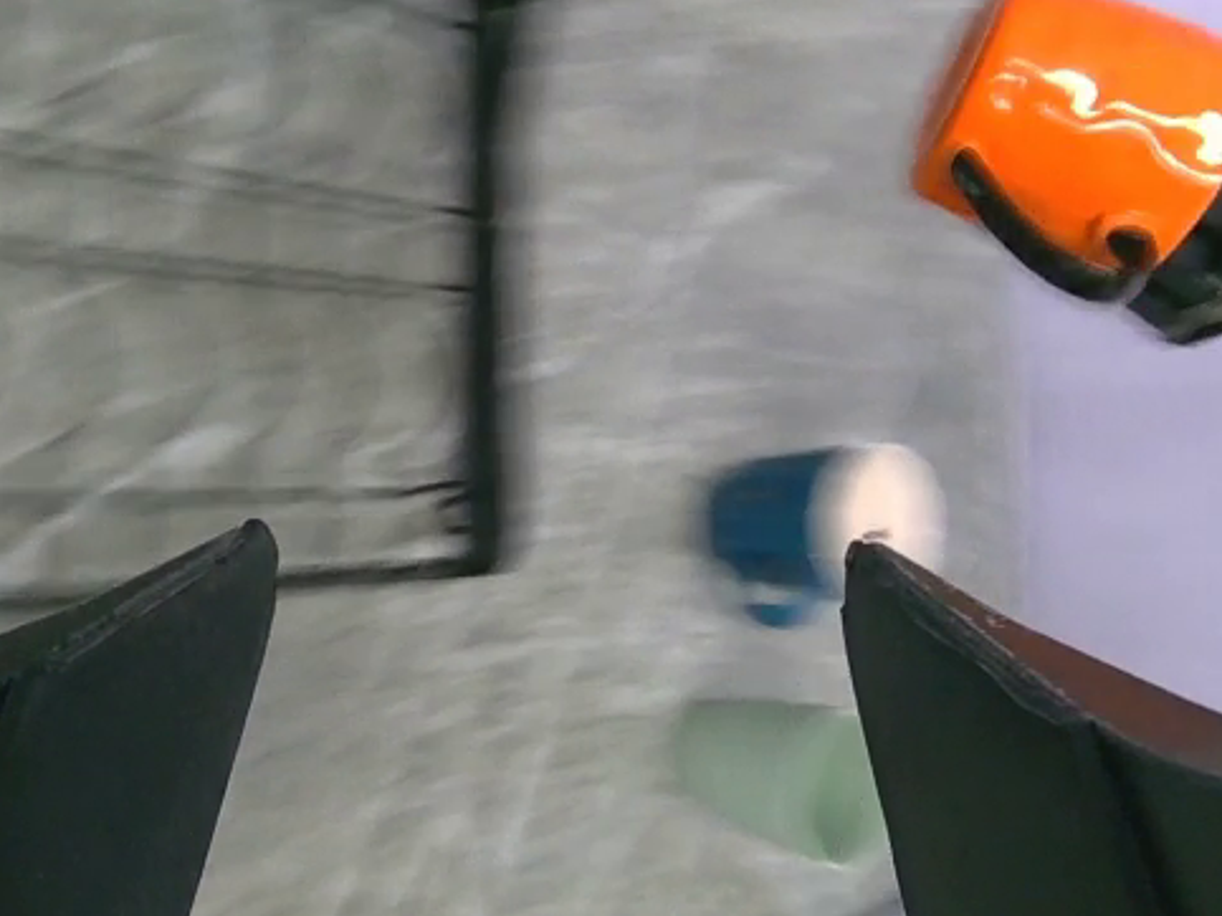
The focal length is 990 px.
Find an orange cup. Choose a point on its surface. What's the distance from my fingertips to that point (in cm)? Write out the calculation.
Where the fingertips would meet: at (556, 557), depth ~ 14.9 cm
Orange cup: at (1109, 110), depth ~ 30.5 cm
Forward = object depth - fingertip depth = 30.5 - 14.9 = 15.6 cm
Right of the fingertips ~ 16.5 cm
Down from the fingertips ~ -12.0 cm
Straight-line distance = sqrt(forward**2 + right**2 + down**2) = sqrt(15.6**2 + 16.5**2 + (-12.0)**2) = 25.7 cm
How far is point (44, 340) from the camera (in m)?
0.371
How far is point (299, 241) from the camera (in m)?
0.436
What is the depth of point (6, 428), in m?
0.362
